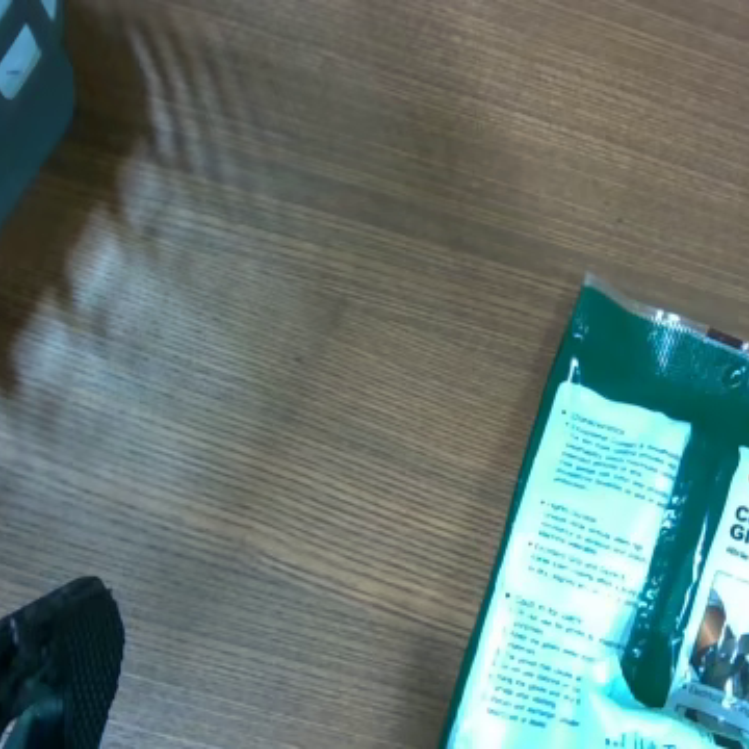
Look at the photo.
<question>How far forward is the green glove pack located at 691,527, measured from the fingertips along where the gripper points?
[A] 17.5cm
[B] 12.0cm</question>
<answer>[B] 12.0cm</answer>
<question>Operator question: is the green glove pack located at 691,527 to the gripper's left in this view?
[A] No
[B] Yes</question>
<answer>[A] No</answer>
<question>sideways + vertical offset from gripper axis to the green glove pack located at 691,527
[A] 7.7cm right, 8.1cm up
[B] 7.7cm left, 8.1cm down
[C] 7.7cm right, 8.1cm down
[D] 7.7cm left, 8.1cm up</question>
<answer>[C] 7.7cm right, 8.1cm down</answer>
